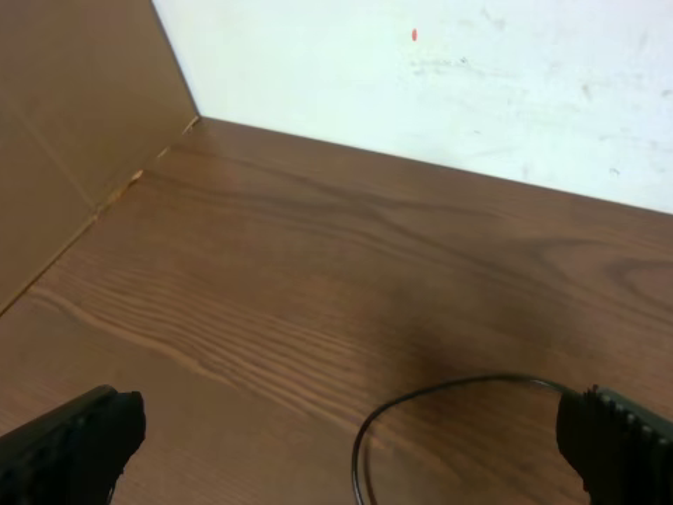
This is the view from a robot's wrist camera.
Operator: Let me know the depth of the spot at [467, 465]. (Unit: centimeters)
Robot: around 36.2 cm
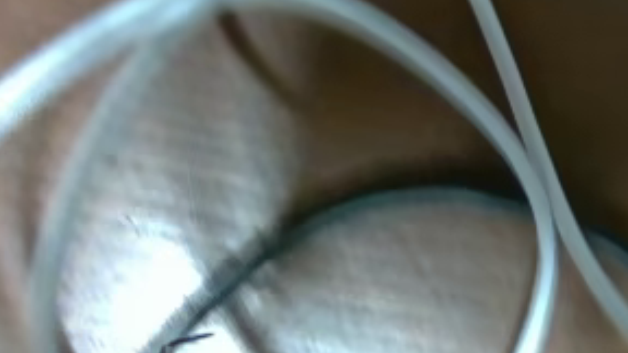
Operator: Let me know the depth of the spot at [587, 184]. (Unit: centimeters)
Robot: around 11.6 cm
